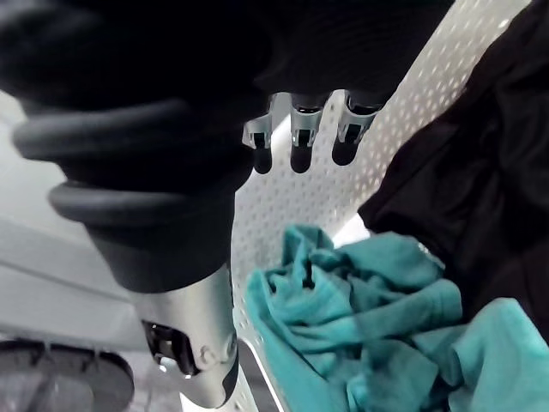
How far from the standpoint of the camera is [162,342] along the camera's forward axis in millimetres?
68

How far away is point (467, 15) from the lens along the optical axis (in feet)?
0.708

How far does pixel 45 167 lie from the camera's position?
0.602ft

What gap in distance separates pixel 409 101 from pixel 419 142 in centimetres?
3.8

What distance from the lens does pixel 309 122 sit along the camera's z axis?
0.487ft

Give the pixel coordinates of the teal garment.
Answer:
[359,309]

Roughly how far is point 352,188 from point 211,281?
0.745ft

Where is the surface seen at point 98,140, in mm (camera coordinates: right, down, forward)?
(-27, -12, 43)

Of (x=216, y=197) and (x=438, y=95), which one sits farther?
(x=438, y=95)

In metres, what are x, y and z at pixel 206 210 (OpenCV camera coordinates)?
(-0.013, -0.001, 0.056)

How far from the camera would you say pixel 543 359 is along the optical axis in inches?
3.54

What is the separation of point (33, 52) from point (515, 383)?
16.1 cm

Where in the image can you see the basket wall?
(344,201)

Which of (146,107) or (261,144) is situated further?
(261,144)

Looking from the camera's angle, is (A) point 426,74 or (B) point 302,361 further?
(A) point 426,74

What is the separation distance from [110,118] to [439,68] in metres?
0.280

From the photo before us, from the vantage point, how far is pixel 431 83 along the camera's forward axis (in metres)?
0.234

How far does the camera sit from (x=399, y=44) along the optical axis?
0.202ft

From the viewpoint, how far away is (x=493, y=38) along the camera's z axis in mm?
224

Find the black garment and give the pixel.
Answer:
[481,189]
